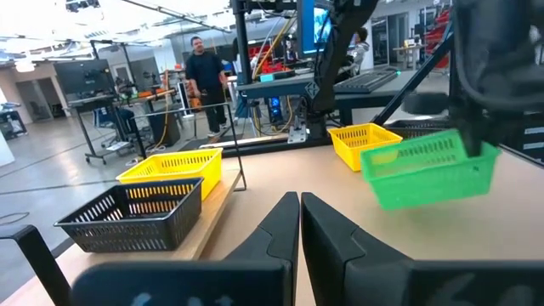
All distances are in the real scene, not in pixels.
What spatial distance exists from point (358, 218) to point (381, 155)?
0.124 metres

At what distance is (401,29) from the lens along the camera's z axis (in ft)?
12.051

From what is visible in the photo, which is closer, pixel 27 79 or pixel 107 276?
pixel 107 276

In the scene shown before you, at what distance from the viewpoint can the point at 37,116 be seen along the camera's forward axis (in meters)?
4.355

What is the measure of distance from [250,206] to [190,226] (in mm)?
166

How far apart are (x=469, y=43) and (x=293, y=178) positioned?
425 millimetres

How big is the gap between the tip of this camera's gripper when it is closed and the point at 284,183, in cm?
53.3

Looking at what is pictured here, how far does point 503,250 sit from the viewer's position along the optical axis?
0.358 m

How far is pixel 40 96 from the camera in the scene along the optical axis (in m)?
4.272

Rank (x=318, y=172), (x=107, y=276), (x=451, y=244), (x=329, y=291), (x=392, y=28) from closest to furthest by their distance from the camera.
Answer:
(x=107, y=276)
(x=329, y=291)
(x=451, y=244)
(x=318, y=172)
(x=392, y=28)

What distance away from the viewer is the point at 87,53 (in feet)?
13.254

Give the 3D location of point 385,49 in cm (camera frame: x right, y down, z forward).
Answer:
(154.1, -147.5, 379.8)

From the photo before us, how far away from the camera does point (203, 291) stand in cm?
3.5

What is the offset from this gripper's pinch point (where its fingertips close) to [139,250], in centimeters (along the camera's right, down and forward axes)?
(-19.5, 11.1, 26.7)

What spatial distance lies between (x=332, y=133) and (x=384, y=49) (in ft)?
11.772

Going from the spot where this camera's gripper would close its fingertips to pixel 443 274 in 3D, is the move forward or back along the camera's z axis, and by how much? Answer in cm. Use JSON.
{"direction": "back", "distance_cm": 7.5}

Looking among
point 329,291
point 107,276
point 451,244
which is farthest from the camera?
point 451,244

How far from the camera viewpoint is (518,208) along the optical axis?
432 millimetres

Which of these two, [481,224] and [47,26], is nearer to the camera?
[481,224]

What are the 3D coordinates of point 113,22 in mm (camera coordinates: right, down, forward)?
(-2304, -1911, 3899)

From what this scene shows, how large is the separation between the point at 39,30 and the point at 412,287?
537.5cm

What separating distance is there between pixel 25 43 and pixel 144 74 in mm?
1661

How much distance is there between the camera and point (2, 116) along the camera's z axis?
13.337 ft

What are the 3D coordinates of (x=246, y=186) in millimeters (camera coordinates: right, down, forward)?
(-67, 72, 651)

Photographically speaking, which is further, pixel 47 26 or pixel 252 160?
pixel 47 26

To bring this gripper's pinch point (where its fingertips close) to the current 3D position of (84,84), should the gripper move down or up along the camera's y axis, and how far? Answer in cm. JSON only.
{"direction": "up", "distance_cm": 93.0}

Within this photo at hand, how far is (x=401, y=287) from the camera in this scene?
37 mm
